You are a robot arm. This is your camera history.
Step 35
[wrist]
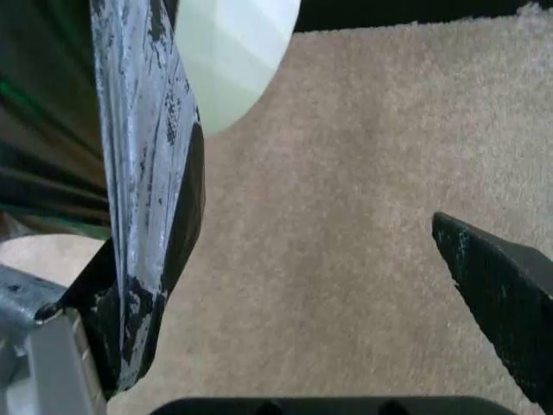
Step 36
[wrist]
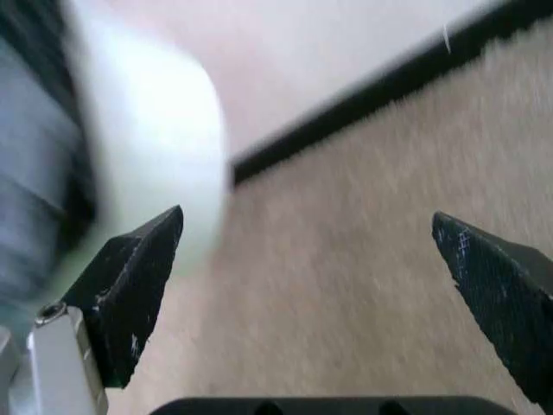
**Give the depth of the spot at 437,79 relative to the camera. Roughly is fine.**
About 401 mm.

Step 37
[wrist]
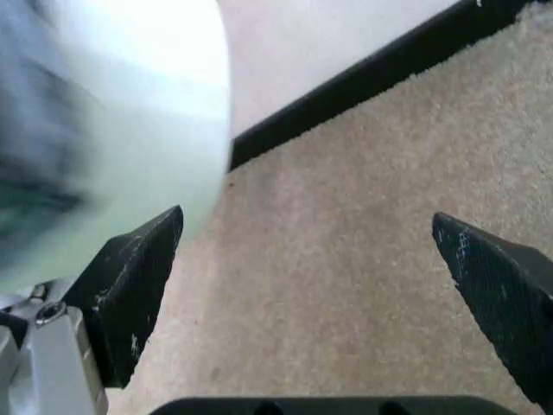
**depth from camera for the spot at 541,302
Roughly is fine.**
I'd say 69 mm.

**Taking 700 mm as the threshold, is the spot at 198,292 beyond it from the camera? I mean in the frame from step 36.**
no

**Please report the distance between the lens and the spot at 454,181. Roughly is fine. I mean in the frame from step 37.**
Around 314 mm.

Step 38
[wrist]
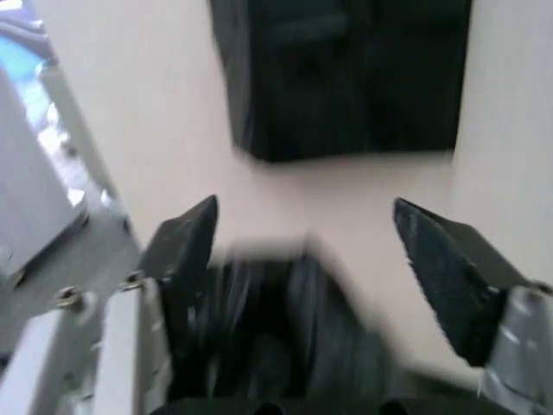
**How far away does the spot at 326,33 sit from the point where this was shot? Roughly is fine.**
Around 284 mm.

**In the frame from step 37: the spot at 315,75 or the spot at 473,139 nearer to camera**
That would be the spot at 473,139.

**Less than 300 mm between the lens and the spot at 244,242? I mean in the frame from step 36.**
no

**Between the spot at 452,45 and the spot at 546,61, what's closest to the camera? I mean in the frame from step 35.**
It's the spot at 546,61.

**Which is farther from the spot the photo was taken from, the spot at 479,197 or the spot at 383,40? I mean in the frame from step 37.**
Looks like the spot at 383,40.

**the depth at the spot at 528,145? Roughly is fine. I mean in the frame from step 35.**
Looks like 300 mm.

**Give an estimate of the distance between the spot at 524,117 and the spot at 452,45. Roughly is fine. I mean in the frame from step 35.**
Straight line: 115 mm.

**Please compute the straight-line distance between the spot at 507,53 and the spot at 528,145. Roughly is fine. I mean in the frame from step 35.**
That's roughly 105 mm.

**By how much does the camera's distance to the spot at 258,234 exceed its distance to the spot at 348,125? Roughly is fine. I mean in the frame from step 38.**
Close to 217 mm.

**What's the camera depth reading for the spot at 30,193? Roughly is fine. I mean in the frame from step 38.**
Maybe 1036 mm.

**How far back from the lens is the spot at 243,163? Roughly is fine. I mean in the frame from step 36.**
About 576 mm.

